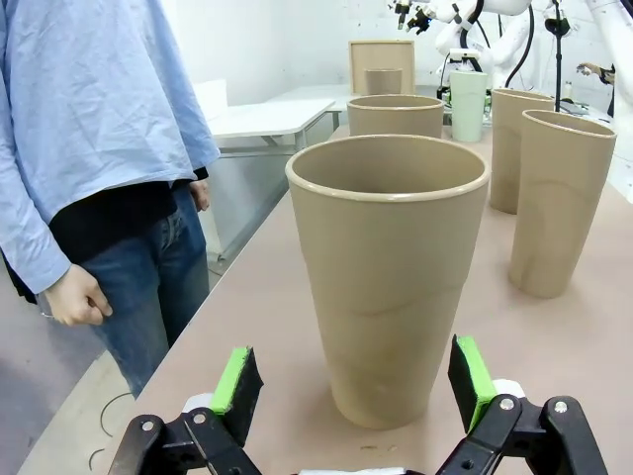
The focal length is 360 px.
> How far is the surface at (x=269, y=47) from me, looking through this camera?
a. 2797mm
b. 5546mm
a
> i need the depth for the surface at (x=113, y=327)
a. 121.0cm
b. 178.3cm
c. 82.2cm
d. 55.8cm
d
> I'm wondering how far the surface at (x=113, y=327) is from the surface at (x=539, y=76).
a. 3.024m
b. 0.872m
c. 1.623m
a
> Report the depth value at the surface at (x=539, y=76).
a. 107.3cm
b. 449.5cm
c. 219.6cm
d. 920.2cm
c
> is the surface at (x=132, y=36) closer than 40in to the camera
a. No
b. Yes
b
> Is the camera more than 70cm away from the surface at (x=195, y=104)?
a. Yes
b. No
b
